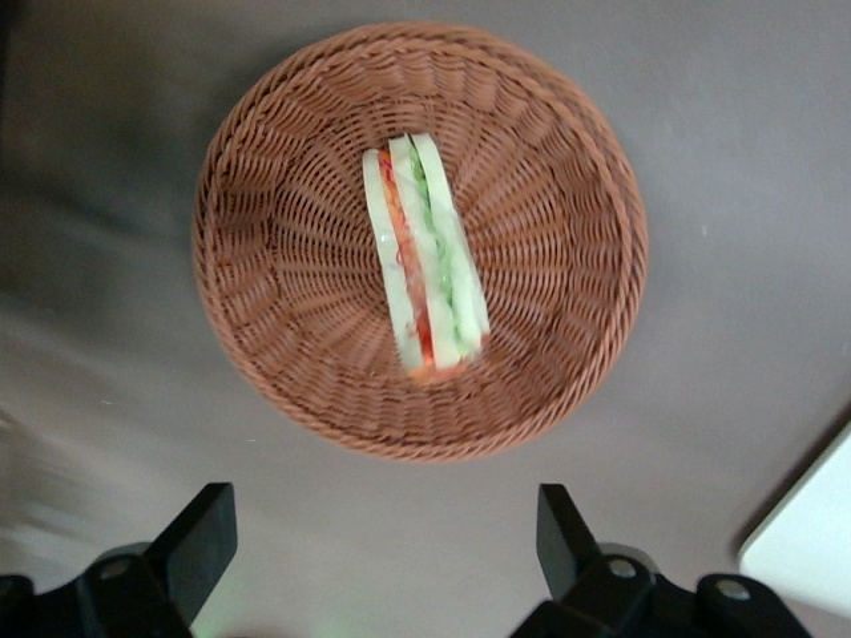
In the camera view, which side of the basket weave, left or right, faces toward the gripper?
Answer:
right
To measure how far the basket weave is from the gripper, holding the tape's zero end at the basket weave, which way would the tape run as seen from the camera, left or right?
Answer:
right
